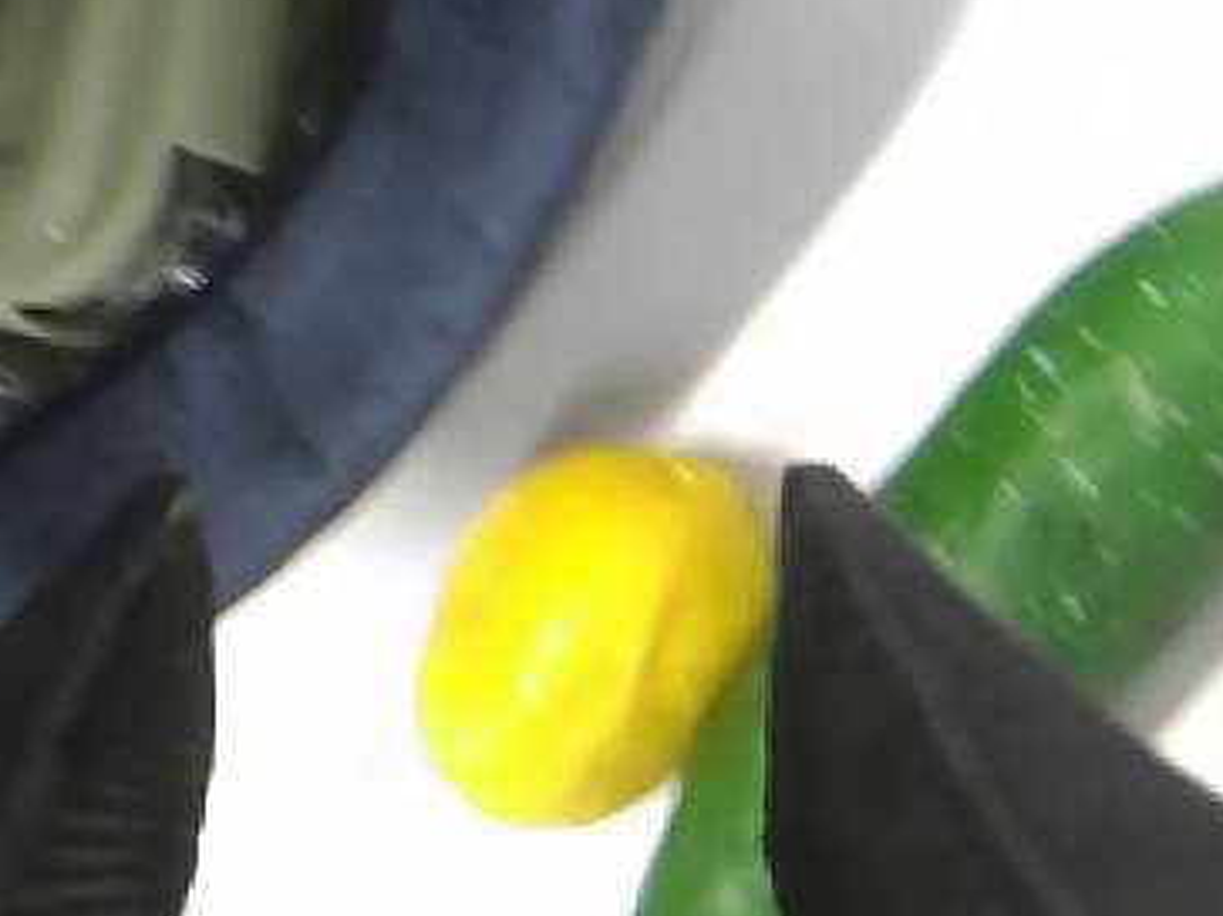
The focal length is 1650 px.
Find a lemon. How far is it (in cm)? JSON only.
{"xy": [591, 631], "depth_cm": 25.6}
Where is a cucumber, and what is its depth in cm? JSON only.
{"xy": [1089, 466], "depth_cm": 21.4}
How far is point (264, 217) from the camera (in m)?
0.27
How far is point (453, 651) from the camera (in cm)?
27.3
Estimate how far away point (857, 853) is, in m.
0.09
